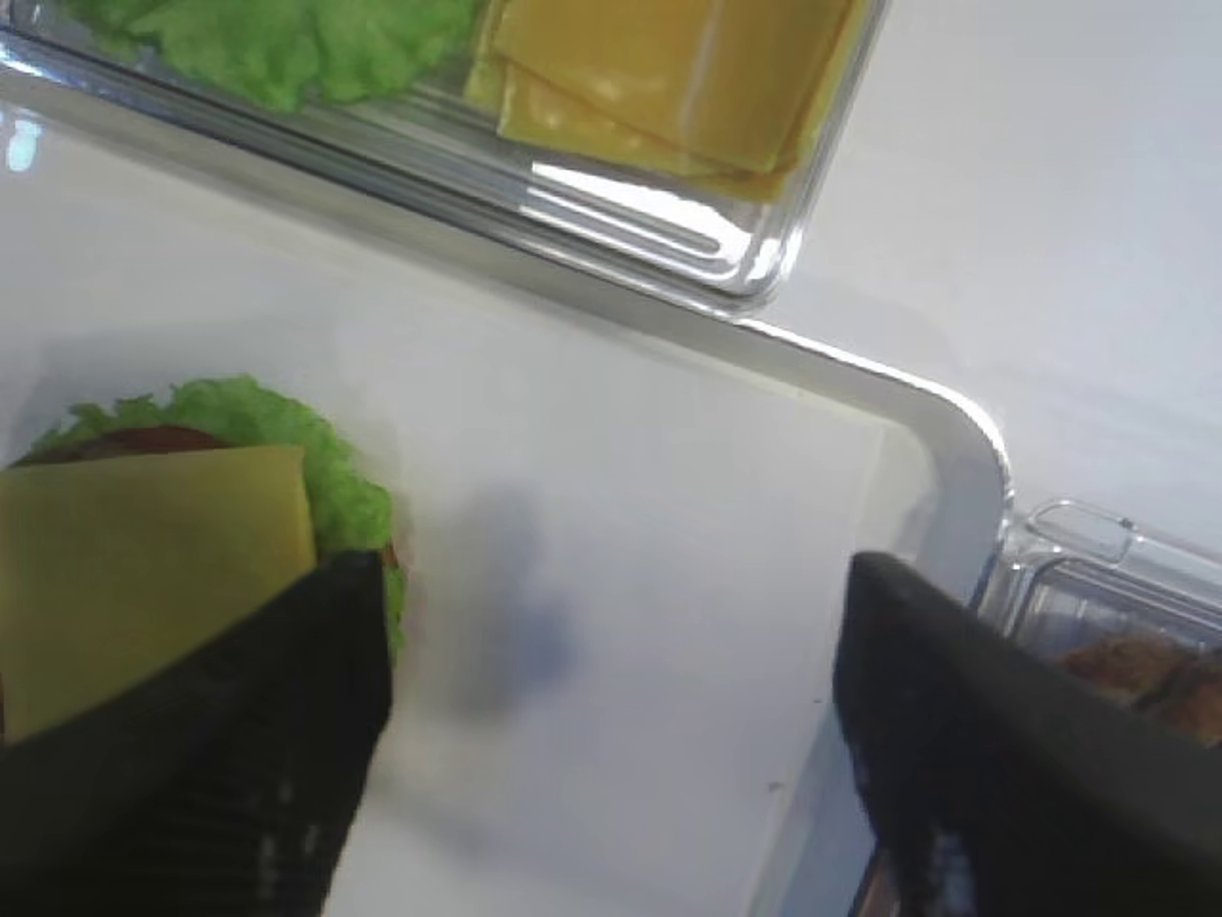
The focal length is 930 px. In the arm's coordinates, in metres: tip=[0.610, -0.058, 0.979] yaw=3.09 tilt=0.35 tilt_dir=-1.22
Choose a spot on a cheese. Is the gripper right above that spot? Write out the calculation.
Cheese: pixel (134, 554)
Going straight down, the gripper lands at: (684, 518)
Gap right in the picture: about -0.129 m
Gap up in the picture: about -0.005 m
Picture right, in the arm's axes = (cos(yaw), sin(yaw)) = (cos(3.09), sin(3.09)) = (-0.999, 0.052)
Picture up, in the arm's axes = (-sin(yaw), cos(yaw)) = (-0.052, -0.999)
Move = gap right * picture right + gap up * picture up = -0.129 * (-0.999, 0.052) + (-0.005) * (-0.052, -0.999) = (0.129, -0.002) m
New position = tip + move = (0.610, -0.058) + (0.129, -0.002) = (0.739, -0.060) m
Distance to move = sqrt(0.129^2 + (-0.002)^2) = 0.129 m
Lined up (within 0.02 m)? 0.129 >= 0.02, so no
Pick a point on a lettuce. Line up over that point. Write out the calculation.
Lettuce: pixel (239, 411)
Going straight down, the gripper lands at: (684, 518)
Gap right in the picture: about -0.115 m
Gap up in the picture: about 0.029 m
Picture right, in the arm's axes = (cos(yaw), sin(yaw)) = (cos(3.09), sin(3.09)) = (-0.999, 0.052)
Picture up, in the arm's axes = (-sin(yaw), cos(yaw)) = (-0.052, -0.999)
Move = gap right * picture right + gap up * picture up = -0.115 * (-0.999, 0.052) + 0.029 * (-0.052, -0.999) = (0.113, -0.035) m
New position = tip + move = (0.610, -0.058) + (0.113, -0.035) = (0.723, -0.093) m
Distance to move = sqrt(0.113^2 + (-0.035)^2) = 0.118 m
Lined up to begin with (within 0.02 m)? 0.118 >= 0.02, so no
